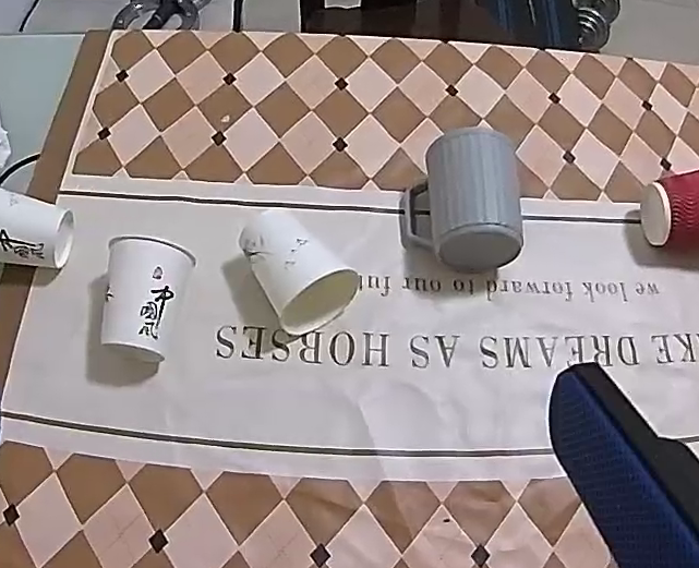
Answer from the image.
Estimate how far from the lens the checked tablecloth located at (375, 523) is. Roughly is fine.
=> About 50cm
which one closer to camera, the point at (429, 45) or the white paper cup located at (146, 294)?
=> The white paper cup located at (146, 294)
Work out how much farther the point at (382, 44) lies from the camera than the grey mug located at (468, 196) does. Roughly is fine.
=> About 19cm
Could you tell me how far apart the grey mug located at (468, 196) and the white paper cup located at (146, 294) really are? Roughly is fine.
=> About 28cm
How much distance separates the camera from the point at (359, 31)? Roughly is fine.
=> About 125cm
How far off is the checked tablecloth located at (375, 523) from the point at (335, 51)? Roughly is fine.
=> About 51cm
